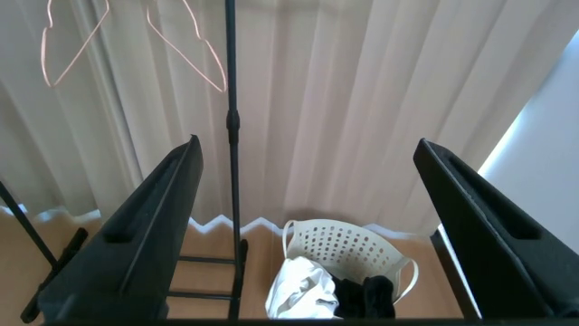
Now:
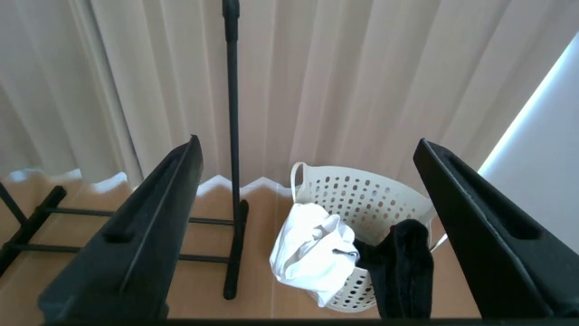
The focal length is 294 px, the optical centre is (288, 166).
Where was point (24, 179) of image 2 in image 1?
[51, 219]
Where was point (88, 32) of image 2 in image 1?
[114, 114]
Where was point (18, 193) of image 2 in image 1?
[46, 233]
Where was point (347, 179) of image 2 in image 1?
[332, 229]
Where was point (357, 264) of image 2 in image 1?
[335, 313]
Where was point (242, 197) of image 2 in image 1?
[242, 237]
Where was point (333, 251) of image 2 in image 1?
[316, 301]
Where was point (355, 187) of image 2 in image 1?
[339, 235]
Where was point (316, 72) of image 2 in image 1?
[305, 140]
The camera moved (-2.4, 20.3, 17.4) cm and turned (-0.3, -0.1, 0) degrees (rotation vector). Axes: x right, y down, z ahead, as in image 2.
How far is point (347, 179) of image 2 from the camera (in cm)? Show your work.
In image 1: (332, 229)
Lens distortion: small
Without the rotation = (332, 229) rotated by (0.3, 0.1, 0) degrees = (332, 227)
Shift in y = 227 - 179 = 48 px
Pixels from centre = 227 - 166 = 61 px
Depth = (focal length * move down - pixels from centre * move ahead) / shift = (294 * 20.3 - 61 * 17.4) / 48 = (5968.2 - 1061.4) / 48 = 4906.8 / 48 = 102.2 cm
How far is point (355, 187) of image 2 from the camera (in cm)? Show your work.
In image 1: (339, 235)
Lens distortion: small
Without the rotation = (339, 235) rotated by (0.3, 0.1, 0) degrees = (339, 233)
Shift in y = 233 - 187 = 46 px
Pixels from centre = 233 - 166 = 67 px
Depth = (focal length * move down - pixels from centre * move ahead) / shift = (294 * 20.3 - 67 * 17.4) / 46 = (5968.2 - 1165.8) / 46 = 4802.4 / 46 = 104.4 cm
